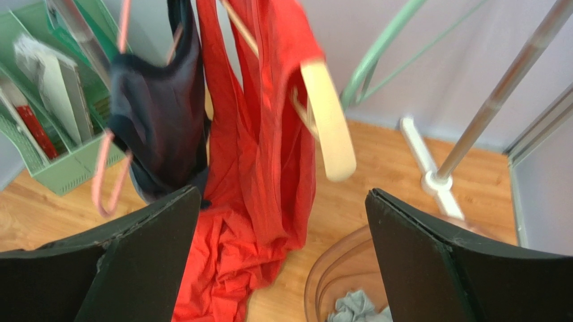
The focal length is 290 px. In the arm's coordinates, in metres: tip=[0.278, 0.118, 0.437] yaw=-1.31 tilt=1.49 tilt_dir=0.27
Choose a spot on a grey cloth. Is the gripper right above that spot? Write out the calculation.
Grey cloth: at (355, 307)
Spot straight below the gripper: (292, 311)
Offset right in the picture ≈ 0.102 m
Offset up in the picture ≈ 0.000 m
Picture right, in the arm's axes = (cos(yaw), sin(yaw)) = (cos(-1.31), sin(-1.31)) = (0.258, -0.966)
Picture up, in the arm's axes = (-sin(yaw), cos(yaw)) = (0.966, 0.258)
Move = offset right × picture right + offset up × picture up = 0.102 × (0.258, -0.966) + 0.000 × (0.966, 0.258) = (0.026, -0.099) m
Goal = tip + move = (0.278, 0.118) + (0.026, -0.099) = (0.304, 0.019) m
Length of the move = √(0.026² + (-0.099)²) = 0.102 m
Lined up (within 0.02 m)? 0.102 ≥ 0.02, so no
